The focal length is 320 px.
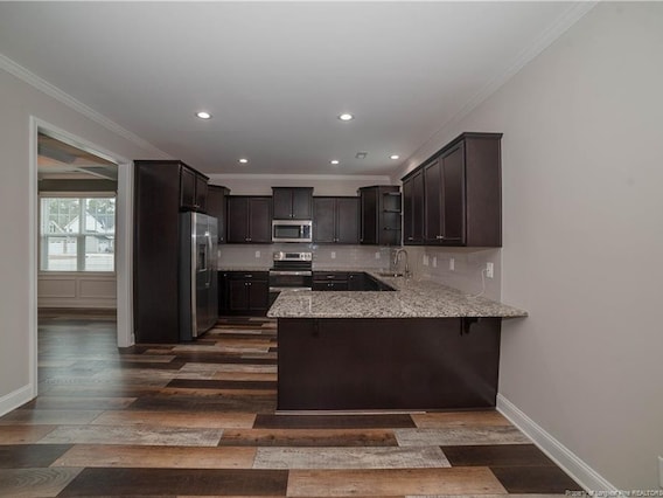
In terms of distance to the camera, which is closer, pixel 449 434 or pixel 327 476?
pixel 327 476

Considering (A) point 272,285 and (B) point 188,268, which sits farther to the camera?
(A) point 272,285

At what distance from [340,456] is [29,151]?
134 inches

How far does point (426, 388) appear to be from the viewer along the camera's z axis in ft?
8.59

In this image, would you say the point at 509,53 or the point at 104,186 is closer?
the point at 509,53

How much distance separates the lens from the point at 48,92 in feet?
9.07

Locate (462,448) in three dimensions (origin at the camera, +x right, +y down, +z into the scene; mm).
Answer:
(858, 1308, 2163)

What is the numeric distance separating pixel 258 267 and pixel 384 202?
106 inches

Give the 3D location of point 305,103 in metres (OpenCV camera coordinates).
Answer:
(-0.26, -1.38, 3.06)

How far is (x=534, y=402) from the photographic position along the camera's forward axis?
88.8 inches

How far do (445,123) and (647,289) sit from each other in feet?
8.66

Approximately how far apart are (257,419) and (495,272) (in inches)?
88.4

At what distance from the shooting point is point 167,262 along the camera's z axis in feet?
13.8

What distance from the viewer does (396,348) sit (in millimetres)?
2588

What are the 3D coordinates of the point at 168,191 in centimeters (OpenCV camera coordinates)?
(-217, -77, 419)

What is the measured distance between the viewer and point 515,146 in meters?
2.46

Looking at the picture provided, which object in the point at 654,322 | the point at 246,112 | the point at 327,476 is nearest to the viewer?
the point at 654,322

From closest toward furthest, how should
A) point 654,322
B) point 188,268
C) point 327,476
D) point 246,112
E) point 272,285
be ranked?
point 654,322, point 327,476, point 246,112, point 188,268, point 272,285

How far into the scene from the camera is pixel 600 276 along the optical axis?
174 cm

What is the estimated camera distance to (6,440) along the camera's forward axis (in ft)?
6.88

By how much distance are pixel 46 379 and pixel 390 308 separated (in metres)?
3.42

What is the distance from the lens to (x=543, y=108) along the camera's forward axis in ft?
7.17

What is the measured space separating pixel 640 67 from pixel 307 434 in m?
2.76
